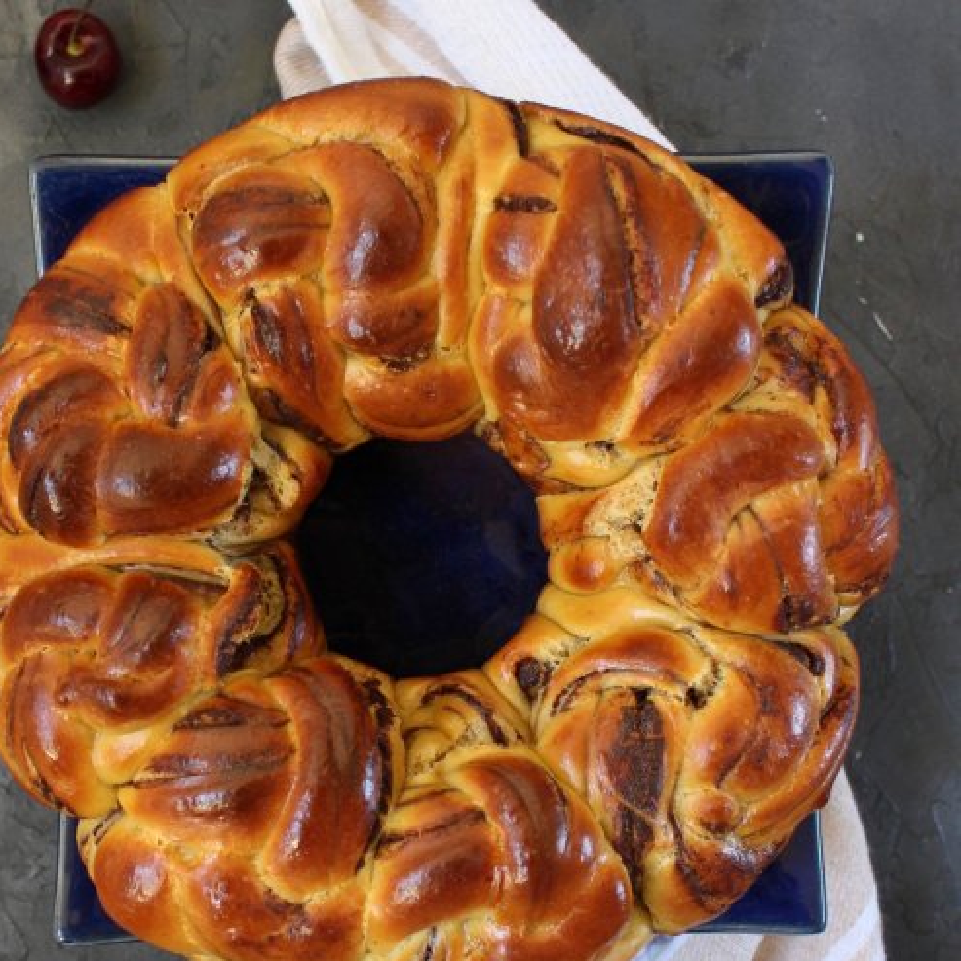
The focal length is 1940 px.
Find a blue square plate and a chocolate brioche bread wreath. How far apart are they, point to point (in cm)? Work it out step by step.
Blue square plate: pixel (464, 556), depth ≈ 63.7 cm
Chocolate brioche bread wreath: pixel (422, 345), depth ≈ 54.6 cm
Difference across the image ≈ 6.2 cm
Depth difference = 63.7 - 54.6 = 9.1 cm
Straight-line distance = √(difference across the image² + depth difference²) = √(6.2² + 9.1²) = 11.0 cm
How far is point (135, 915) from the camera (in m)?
0.546
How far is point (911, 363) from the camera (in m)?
0.724
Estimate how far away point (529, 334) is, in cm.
53.7
